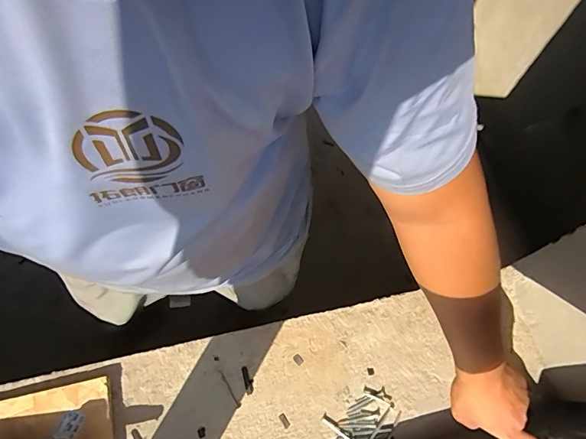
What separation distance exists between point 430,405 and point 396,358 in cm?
7.9

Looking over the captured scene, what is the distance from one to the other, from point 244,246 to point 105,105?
28.9 cm

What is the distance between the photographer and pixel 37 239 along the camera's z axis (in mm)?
327

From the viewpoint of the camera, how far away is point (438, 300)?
1.522 ft

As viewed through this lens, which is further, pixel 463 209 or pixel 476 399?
pixel 476 399

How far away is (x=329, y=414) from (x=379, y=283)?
904 millimetres

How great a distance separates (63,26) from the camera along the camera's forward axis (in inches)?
6.78

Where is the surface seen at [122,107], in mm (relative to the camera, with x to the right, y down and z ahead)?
(-82, -54, 205)

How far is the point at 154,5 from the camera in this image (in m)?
0.172

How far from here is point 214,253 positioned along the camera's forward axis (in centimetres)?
42.6

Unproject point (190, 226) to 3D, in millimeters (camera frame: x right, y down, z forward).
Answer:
(-81, 6, 336)

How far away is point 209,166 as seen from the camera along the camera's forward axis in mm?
258

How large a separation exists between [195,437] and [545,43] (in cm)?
140.7

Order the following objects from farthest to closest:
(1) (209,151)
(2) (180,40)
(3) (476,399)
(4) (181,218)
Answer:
(3) (476,399), (4) (181,218), (1) (209,151), (2) (180,40)

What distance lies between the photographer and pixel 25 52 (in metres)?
0.178

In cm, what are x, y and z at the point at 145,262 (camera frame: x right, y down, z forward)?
(-12.1, 3.5, 35.0)

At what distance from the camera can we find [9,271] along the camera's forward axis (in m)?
1.526

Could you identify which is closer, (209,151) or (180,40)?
(180,40)

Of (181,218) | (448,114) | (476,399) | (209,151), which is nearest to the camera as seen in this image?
(209,151)

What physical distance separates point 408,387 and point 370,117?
0.516 meters

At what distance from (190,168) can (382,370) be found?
512mm

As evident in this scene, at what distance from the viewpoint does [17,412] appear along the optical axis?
0.586m

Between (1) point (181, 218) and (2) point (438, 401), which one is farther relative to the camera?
(2) point (438, 401)
